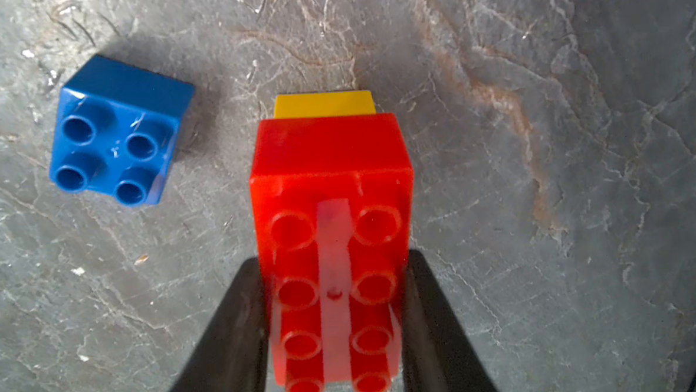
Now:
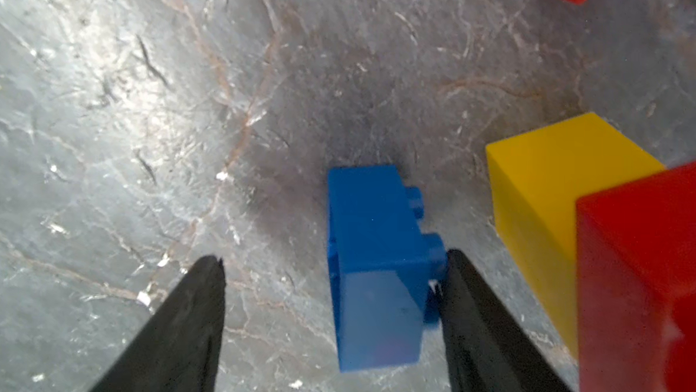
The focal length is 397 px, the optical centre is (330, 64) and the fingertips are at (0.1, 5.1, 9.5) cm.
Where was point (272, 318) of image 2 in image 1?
[62, 201]
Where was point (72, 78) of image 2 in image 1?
out of view
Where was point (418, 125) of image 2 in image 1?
[213, 60]
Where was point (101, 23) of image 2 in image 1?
out of view
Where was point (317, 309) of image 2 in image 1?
[105, 203]
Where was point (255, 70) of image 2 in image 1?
out of view
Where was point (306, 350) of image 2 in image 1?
[91, 240]
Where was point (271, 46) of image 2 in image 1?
out of view
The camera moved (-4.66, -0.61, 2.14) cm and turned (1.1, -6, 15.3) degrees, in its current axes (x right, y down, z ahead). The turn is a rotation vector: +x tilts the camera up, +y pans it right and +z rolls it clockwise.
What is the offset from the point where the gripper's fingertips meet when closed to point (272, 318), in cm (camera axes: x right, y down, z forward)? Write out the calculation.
In image 1: (62, 201)
Lens distortion: small
With the camera's turn undone = (62, 201) rotated by (-1.1, 6, -15.3) degrees = (160, 259)
Parallax in x = 160 − 272 = -112 px
Pixels from centre = 160 − 330 = -170 px
Depth = (focal length × move right − pixels from centre × move ahead) / parallax = (397 × (-4.66) − (-170) × 2.14) / (-112) = (-1850.02 − (-363.8)) / (-112) = -1486.22 / (-112) = 13.3 cm
Right of the camera ≈ -1.9 cm
Down from the camera ≈ 7.9 cm
Offset = (right, down, depth) − fingertips = (-1.9, 7.9, 13.3) − (0.1, 5.1, 9.5) = (-2.0, 2.8, 3.8) cm
Between the fingers? no
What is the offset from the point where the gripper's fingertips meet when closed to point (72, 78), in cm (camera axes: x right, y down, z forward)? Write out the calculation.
In image 1: out of view, so can't triangulate
Depth by eye ≈ 9.3 cm
Right of the camera = (x − centre x) × depth / focal length = (72 − 330) × 9.3 / 397 = -6.0 cm
Down from the camera = (y − centre y) × depth / focal length = (78 − 64) × 9.3 / 397 = 0.3 cm
Offset = (right, down, depth) − fingertips = (-6.0, 0.3, 9.3) − (0.1, 5.1, 9.5) = (-6.1, -4.8, -0.2) cm
Between the fingers? no
